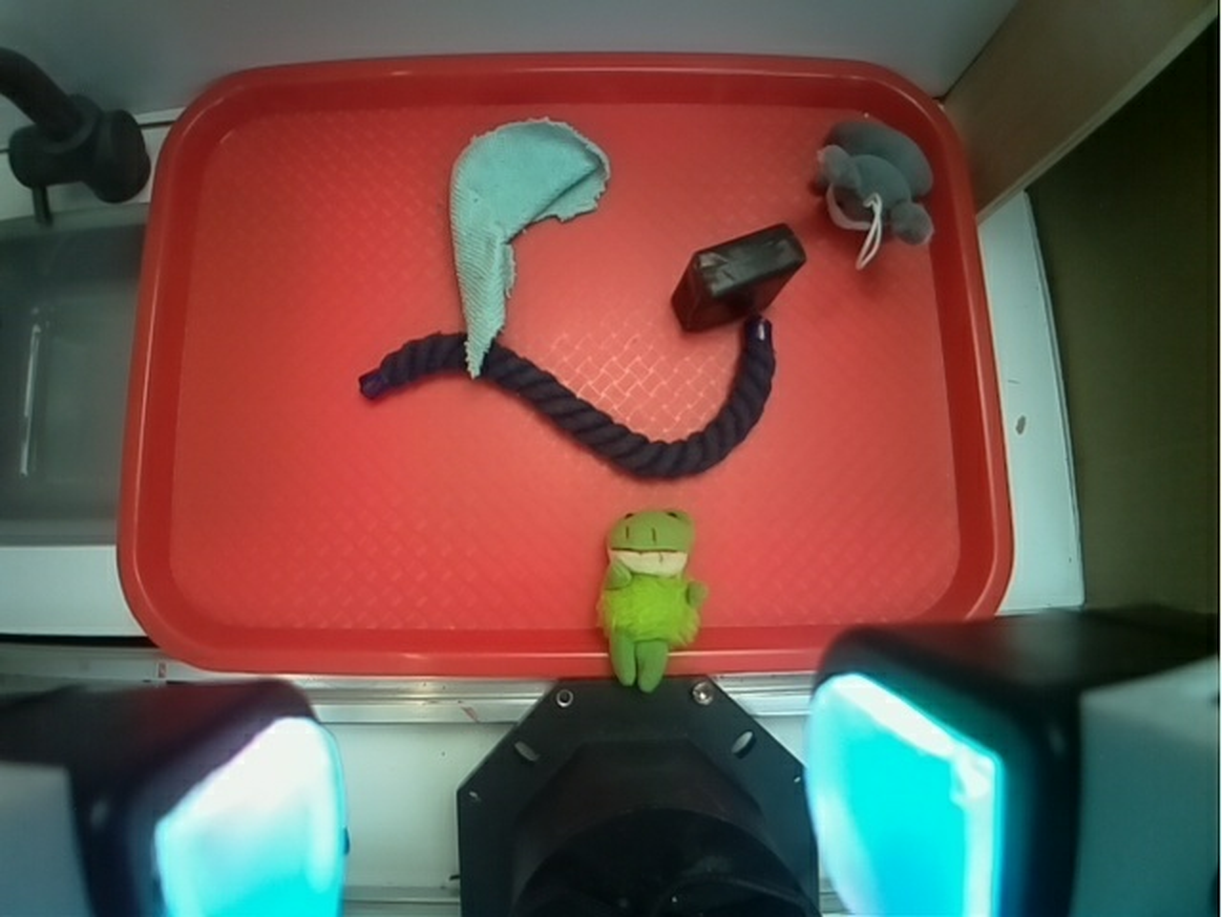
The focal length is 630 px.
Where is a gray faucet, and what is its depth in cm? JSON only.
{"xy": [67, 134], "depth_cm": 27.8}
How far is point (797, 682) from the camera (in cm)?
28.5
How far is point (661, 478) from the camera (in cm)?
29.7
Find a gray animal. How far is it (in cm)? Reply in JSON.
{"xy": [875, 184], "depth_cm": 28.0}
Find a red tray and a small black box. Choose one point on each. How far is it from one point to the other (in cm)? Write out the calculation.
Red tray: pixel (209, 554), depth ≈ 28.9 cm
Small black box: pixel (737, 276), depth ≈ 27.0 cm
Offset across the image ≈ 27.2 cm
Depth offset = 28.9 − 27.0 = 1.9 cm
Straight-line distance = √(offset across the image² + depth offset²) = √(27.2² + 1.9²) = 27.3 cm
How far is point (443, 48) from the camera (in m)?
0.310
